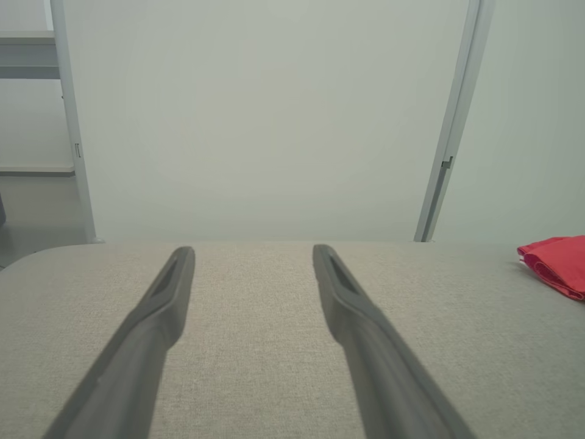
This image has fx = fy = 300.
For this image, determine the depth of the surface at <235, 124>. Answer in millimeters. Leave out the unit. 762
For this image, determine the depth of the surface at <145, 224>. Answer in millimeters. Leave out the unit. 805
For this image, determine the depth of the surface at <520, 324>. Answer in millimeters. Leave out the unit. 371
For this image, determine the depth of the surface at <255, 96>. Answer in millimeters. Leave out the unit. 751
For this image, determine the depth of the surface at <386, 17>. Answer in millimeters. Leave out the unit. 751
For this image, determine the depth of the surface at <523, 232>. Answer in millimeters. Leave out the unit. 1051
